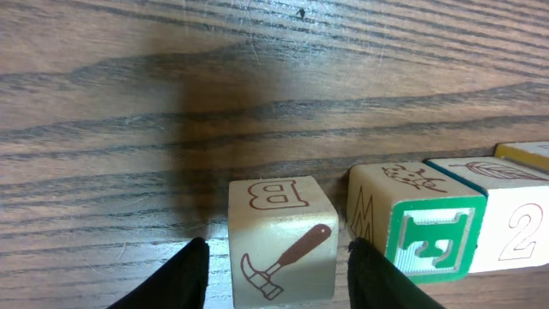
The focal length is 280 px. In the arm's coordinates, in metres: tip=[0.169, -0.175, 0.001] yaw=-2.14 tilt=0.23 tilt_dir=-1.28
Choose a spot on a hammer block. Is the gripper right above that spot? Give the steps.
Hammer block: at (283, 215)
Where the gripper would land: (272, 253)
Gap right in the image ≈ 0.001 m
Gap up in the image ≈ 0.023 m
Image right, in the arm's axes = (cos(yaw), sin(yaw)) = (cos(-2.14), sin(-2.14)) = (-0.539, -0.842)
Image up, in the arm's axes = (-sin(yaw), cos(yaw)) = (0.842, -0.539)
Move = gap right × image right + gap up × image up = 0.001 × (-0.539, -0.842) + 0.023 × (0.842, -0.539) = (0.019, -0.013) m
Goal = tip + move = (0.169, -0.175) + (0.019, -0.013) = (0.188, -0.188) m
Length of the move = √(0.019² + (-0.013)²) = 0.023 m
Lined up (within 0.02 m)? 0.023 ≥ 0.02, so no
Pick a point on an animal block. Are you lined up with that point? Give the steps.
Animal block: at (416, 211)
Where the gripper would land: (272, 253)
Gap right in the image ≈ 0.040 m
Gap up in the image ≈ 0.022 m
Image right, in the arm's axes = (cos(yaw), sin(yaw)) = (cos(-2.14), sin(-2.14)) = (-0.539, -0.842)
Image up, in the arm's axes = (-sin(yaw), cos(yaw)) = (0.842, -0.539)
Move = gap right × image right + gap up × image up = 0.040 × (-0.539, -0.842) + 0.022 × (0.842, -0.539) = (-0.003, -0.046) m
Goal = tip + move = (0.169, -0.175) + (-0.003, -0.046) = (0.166, -0.221) m
Length of the move = √((-0.003)² + (-0.046)²) = 0.046 m
Lined up (within 0.02 m)? 0.046 ≥ 0.02, so no
